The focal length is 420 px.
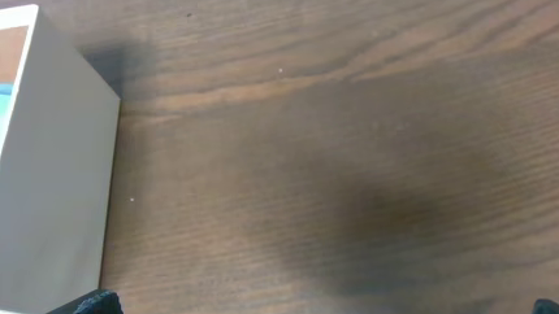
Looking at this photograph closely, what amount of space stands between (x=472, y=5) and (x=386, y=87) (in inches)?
4.35

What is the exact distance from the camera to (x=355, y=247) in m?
0.271

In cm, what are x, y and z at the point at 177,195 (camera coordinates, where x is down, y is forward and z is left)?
(2.8, 31.6, 7.4)

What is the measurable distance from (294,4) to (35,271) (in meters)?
0.288

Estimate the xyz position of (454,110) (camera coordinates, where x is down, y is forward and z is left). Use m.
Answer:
(-0.034, 0.304, -0.130)

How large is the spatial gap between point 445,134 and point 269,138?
0.130m

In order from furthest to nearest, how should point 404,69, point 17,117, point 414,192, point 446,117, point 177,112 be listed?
point 177,112, point 404,69, point 446,117, point 414,192, point 17,117

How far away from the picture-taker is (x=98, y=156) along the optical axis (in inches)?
12.65

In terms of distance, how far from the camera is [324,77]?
0.341 m

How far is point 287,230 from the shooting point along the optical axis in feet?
0.937

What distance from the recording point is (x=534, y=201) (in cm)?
26.0

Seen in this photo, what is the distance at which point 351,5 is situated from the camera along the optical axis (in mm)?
371

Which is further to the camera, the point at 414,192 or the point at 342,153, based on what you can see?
the point at 342,153

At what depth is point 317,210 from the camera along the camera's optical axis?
0.288 meters

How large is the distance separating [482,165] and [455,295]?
0.303 ft

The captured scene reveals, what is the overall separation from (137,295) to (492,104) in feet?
0.931

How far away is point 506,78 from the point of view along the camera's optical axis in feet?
1.009

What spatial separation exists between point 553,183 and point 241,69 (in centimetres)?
25.1

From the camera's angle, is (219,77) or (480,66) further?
(219,77)

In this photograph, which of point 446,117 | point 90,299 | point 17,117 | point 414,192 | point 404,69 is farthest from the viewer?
point 404,69

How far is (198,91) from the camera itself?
0.358 metres

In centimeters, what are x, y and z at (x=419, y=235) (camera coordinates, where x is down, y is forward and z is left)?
(5.1, 26.6, -9.1)

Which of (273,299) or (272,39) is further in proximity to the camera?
(272,39)
